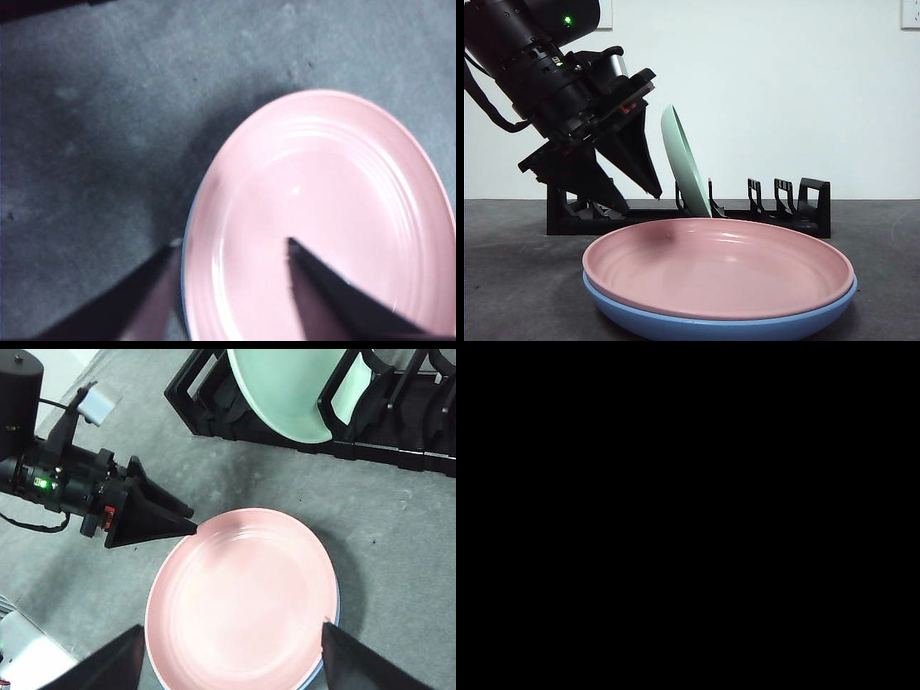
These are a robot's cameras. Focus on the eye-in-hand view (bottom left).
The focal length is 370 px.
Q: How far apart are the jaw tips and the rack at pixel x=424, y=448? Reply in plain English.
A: The separation between the fingertips and the rack at pixel x=424, y=448 measures 312mm.
